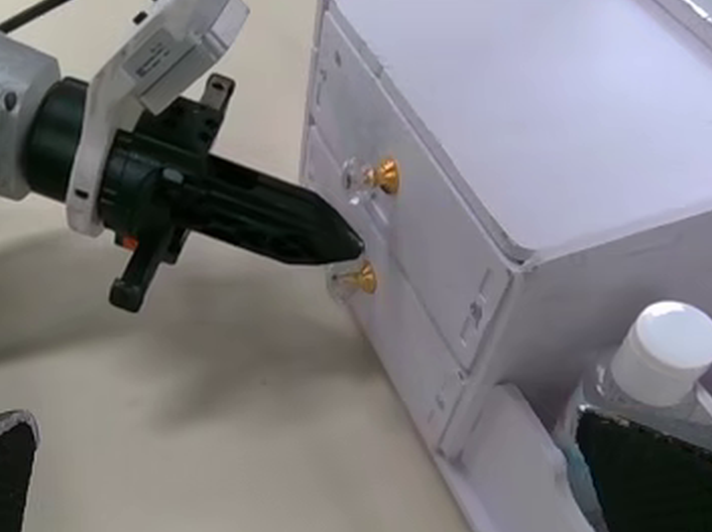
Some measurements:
Tell me if the white cap located at 672,343 is wider than 1.9 cm.
yes
Tell which is farther away: the white cap located at 672,343 or the small gold knob located at 386,176.
small gold knob
